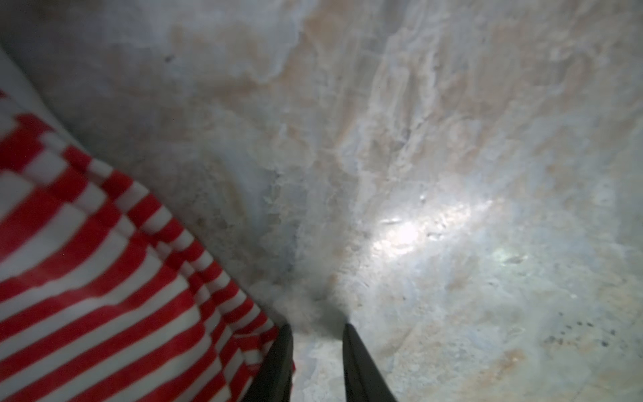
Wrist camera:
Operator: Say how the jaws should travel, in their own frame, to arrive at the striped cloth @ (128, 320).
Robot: Left 54 mm, up 31 mm, back 17 mm
